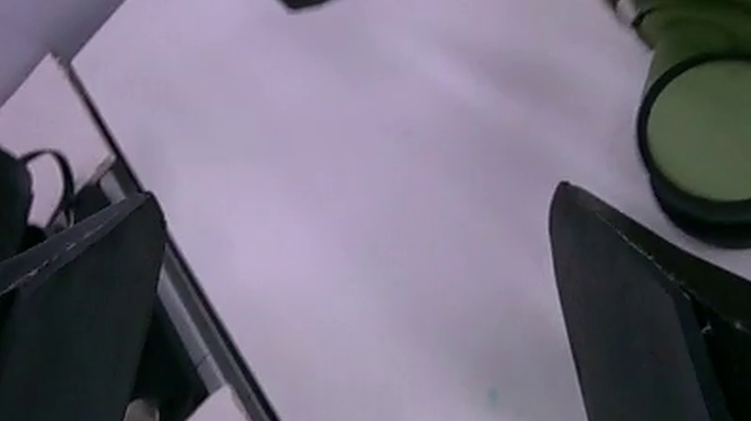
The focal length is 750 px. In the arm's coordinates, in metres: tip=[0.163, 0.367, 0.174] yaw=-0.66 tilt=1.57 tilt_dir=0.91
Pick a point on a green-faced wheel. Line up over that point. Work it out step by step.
Green-faced wheel: at (729, 129)
Spot straight below the gripper: (615, 419)
Offset right in the image ≈ 0.067 m
Offset up in the image ≈ 0.064 m
Image right, in the arm's axes = (cos(yaw), sin(yaw)) = (cos(-0.66), sin(-0.66)) = (0.790, -0.613)
Image up, in the arm's axes = (-sin(yaw), cos(yaw)) = (0.613, 0.790)
Move = offset right × image right + offset up × image up = 0.067 × (0.790, -0.613) + 0.064 × (0.613, 0.790) = (0.092, 0.009) m
New position = tip + move = (0.163, 0.367) + (0.092, 0.009) = (0.255, 0.376) m
Length of the move = √(0.092² + 0.009²) = 0.092 m
Lined up to begin with (within 0.02 m)? 0.092 ≥ 0.02, so no
